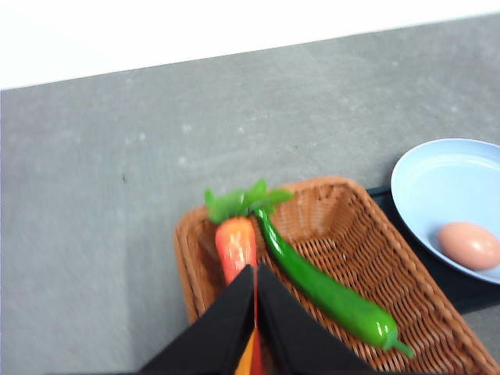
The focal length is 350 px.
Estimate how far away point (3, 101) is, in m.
0.599
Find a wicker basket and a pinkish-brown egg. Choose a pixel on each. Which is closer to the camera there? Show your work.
Wicker basket: pixel (336, 226), depth ≈ 38.6 cm
Pinkish-brown egg: pixel (469, 244), depth ≈ 35.0 cm
Compare the depths: 35.0 < 38.6
Answer: pinkish-brown egg
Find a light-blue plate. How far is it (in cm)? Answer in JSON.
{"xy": [437, 188], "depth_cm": 44.8}
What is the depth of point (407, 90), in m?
0.608
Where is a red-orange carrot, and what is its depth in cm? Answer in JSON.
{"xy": [236, 246], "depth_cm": 31.6}
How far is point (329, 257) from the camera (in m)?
0.372
